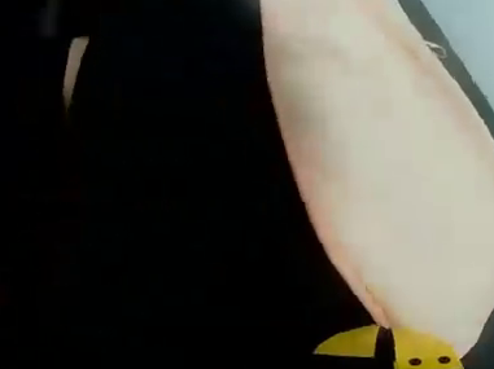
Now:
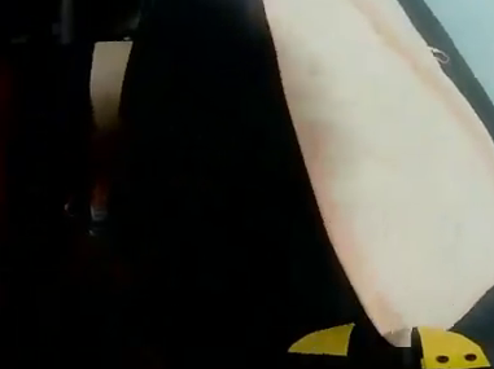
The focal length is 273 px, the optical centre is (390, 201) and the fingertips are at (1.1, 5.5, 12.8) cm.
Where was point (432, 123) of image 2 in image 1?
[433, 123]
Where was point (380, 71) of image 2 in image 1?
[377, 65]
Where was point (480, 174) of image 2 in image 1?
[480, 175]
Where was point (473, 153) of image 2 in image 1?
[473, 153]
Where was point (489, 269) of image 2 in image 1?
[492, 275]
